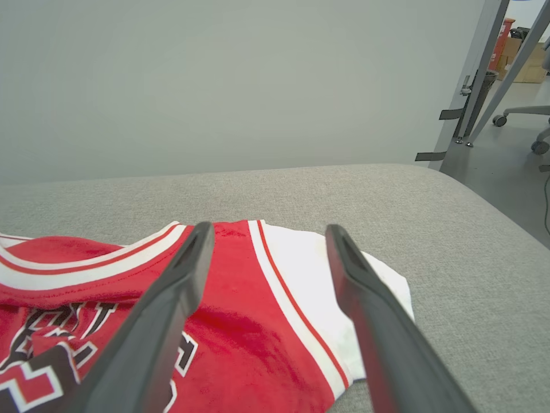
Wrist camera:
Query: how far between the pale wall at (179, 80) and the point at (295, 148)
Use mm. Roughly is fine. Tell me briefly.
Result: Around 242 mm.
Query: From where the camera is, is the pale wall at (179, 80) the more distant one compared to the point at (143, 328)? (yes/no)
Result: yes
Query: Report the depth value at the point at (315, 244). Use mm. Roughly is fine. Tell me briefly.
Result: Around 253 mm.
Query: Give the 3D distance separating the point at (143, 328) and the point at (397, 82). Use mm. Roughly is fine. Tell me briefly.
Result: Around 545 mm.
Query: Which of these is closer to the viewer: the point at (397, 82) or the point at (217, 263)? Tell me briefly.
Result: the point at (217, 263)
